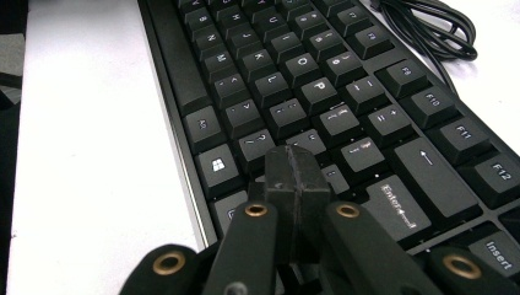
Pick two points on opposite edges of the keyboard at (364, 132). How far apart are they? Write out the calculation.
Actual size ≈ 15.6 cm
Edges: (166, 108), (512, 150)
Size in pixels = sqrt((512 - 166)^2 + (150 - 108)^2) = 349 px
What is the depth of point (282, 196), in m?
0.070
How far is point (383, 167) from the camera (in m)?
0.109
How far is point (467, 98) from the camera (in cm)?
14.1
